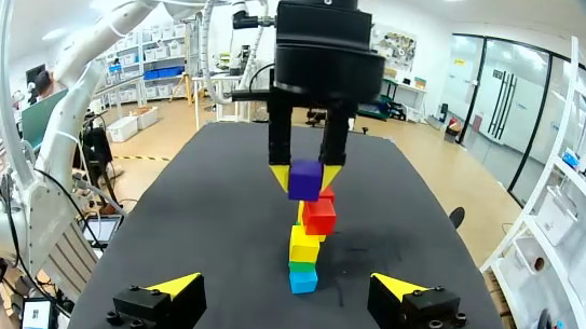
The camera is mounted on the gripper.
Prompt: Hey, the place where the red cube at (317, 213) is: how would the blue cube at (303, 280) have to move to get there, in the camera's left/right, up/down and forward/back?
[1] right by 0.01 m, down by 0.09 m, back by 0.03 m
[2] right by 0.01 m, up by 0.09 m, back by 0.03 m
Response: 2

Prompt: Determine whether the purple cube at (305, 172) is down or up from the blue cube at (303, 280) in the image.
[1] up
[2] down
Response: 1

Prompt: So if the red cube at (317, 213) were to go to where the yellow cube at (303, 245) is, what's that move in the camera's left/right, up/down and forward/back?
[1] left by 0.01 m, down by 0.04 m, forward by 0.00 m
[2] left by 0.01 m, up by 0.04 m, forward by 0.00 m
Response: 1

